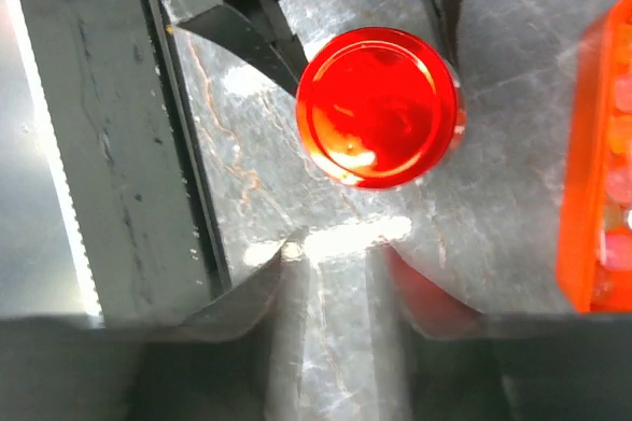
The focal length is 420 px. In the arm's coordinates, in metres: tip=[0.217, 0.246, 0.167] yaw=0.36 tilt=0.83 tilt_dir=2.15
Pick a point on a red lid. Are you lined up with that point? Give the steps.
Red lid: pixel (377, 95)
Spot straight below the gripper: (389, 199)
Gap right in the image: about 0.012 m, ignoring height (the point only appears left of the landing spot because of the viewpoint)
Gap up in the image: about 0.053 m
Image right, in the arm's axes = (cos(yaw), sin(yaw)) = (cos(0.36), sin(0.36)) = (0.936, 0.352)
Image up, in the arm's axes = (-sin(yaw), cos(yaw)) = (-0.352, 0.936)
Move = gap right * image right + gap up * image up = 0.012 * (0.936, 0.352) + 0.053 * (-0.352, 0.936) = (-0.007, 0.054) m
New position = tip + move = (0.217, 0.246) + (-0.007, 0.054) = (0.210, 0.300) m
Length of the move = sqrt((-0.007)^2 + 0.054^2) = 0.054 m
Lined up (within 0.02 m)? 0.054 >= 0.02, so no
